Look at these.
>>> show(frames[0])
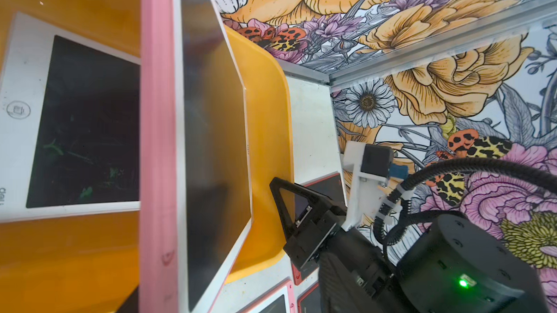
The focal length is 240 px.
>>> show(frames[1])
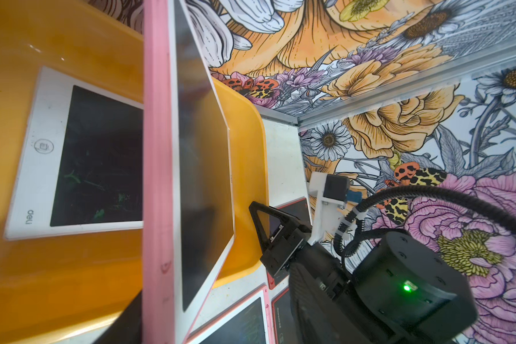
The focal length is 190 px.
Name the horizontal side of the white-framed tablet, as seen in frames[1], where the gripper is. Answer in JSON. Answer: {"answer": "right"}
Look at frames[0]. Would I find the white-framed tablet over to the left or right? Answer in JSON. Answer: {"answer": "left"}
